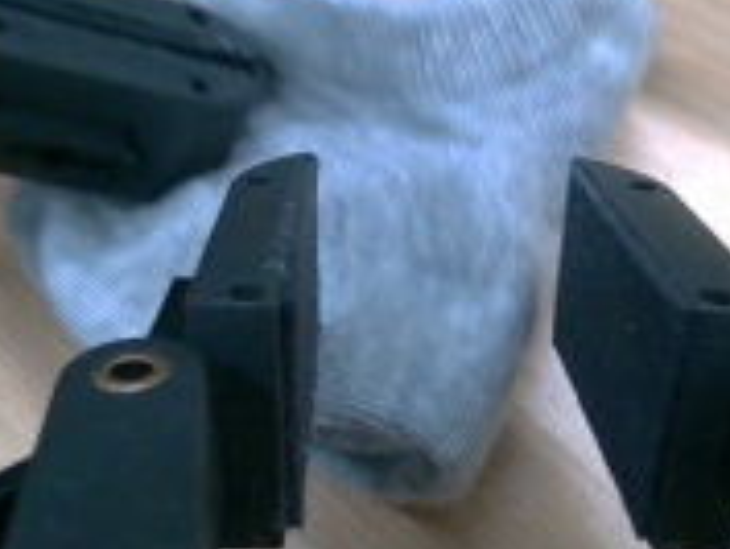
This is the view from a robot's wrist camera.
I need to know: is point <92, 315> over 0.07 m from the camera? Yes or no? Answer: yes
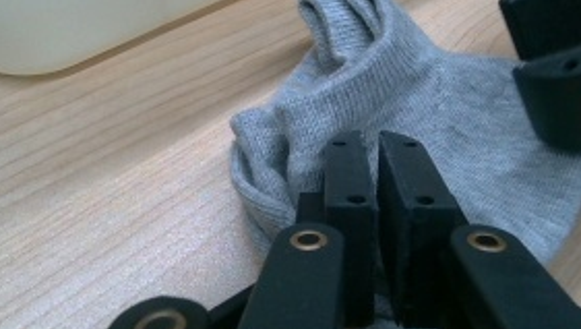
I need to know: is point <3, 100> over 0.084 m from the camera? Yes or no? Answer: yes
